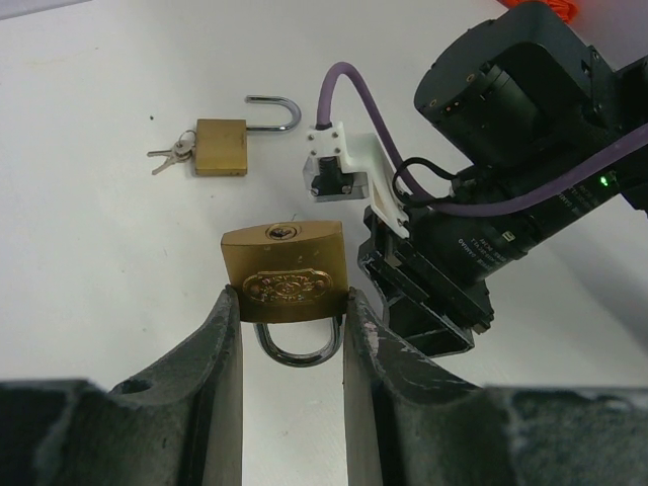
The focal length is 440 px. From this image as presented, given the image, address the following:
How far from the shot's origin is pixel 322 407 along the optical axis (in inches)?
13.37

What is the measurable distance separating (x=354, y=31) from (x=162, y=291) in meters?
0.417

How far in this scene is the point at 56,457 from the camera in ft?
0.103

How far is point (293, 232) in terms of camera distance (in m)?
0.138

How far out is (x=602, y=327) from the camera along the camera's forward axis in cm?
41.3

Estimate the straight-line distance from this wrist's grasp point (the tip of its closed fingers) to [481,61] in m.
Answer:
0.140

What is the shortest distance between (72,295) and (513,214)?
33.5 cm

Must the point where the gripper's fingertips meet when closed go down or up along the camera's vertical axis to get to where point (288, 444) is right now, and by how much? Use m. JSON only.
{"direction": "down", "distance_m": 0.131}

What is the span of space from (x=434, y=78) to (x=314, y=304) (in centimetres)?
15.0

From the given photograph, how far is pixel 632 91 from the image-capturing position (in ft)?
0.751

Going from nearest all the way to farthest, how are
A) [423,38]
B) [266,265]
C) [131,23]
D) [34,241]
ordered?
[266,265]
[34,241]
[131,23]
[423,38]

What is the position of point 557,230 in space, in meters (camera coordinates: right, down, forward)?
(0.130, -0.007, 0.250)

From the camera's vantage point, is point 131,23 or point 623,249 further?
point 131,23

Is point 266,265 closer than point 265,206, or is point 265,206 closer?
point 266,265

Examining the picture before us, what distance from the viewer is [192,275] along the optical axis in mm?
375

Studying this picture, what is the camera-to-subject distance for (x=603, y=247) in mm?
460

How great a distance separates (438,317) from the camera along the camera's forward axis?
28.2 cm

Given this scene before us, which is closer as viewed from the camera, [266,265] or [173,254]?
[266,265]

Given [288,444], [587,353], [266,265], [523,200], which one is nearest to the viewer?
[266,265]

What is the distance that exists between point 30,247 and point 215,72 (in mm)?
274

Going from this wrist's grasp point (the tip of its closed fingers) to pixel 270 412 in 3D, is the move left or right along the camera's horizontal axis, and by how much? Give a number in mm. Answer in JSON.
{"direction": "left", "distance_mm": 32}

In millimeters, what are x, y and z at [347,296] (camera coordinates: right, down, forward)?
(7, 17, 139)

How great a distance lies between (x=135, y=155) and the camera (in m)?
0.427

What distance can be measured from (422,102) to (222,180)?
9.91 inches

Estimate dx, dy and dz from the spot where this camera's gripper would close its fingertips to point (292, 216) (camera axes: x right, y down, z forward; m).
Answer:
(-0.022, -0.045, 0.271)

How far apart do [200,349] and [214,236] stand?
0.315m

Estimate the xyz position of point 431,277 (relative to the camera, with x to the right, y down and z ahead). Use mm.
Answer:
(65, 21, 269)
